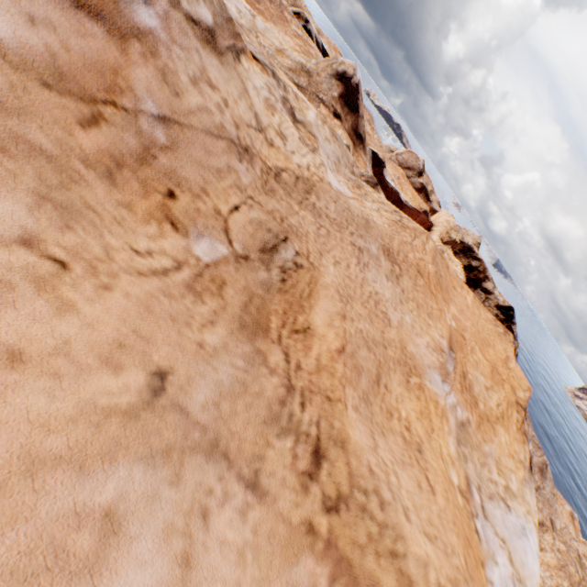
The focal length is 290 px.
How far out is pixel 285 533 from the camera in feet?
10.7

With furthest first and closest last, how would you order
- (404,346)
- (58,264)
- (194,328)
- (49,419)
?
1. (404,346)
2. (194,328)
3. (58,264)
4. (49,419)

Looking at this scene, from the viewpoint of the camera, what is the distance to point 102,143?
350cm

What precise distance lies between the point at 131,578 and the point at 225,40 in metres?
8.51

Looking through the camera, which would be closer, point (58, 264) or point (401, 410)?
point (58, 264)

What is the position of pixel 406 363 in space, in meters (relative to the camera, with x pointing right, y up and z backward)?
(2.73, -1.69, -7.07)

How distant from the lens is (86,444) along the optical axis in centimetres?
204

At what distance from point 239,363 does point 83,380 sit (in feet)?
6.68

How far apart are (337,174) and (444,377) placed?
7.31 meters

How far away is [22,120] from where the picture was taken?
106 inches

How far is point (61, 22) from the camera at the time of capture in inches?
128

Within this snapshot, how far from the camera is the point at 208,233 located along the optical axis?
15.1 ft

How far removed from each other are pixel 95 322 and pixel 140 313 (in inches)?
20.4

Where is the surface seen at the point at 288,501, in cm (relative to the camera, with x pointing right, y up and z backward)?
(-6, -246, -348)

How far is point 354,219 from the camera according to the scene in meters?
8.38

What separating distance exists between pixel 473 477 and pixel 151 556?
712cm

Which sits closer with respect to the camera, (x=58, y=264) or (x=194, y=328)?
(x=58, y=264)

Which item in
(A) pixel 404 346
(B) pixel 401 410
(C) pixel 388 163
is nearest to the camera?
(B) pixel 401 410

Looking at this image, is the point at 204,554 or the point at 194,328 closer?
the point at 204,554

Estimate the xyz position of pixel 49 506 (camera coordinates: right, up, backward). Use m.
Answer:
(-1.44, -1.26, -1.73)

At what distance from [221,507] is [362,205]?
8842mm

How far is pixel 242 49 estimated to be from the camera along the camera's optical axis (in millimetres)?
7121

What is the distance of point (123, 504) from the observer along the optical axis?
2096mm
